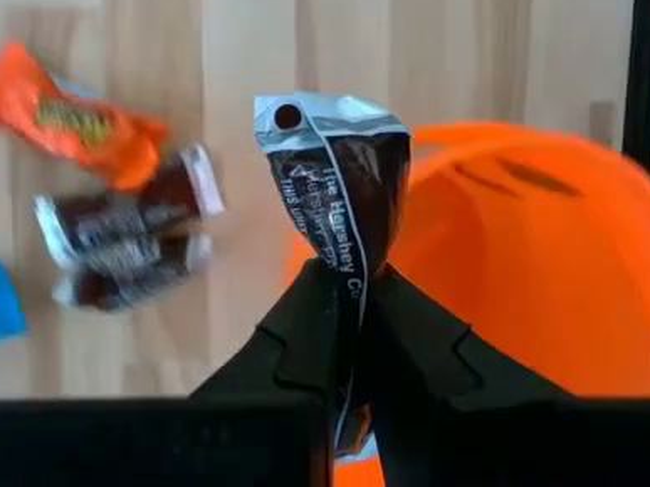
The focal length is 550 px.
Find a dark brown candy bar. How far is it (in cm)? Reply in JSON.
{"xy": [86, 220], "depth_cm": 24.2}
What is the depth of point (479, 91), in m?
0.28
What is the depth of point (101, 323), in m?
0.26
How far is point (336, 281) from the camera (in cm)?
9.3
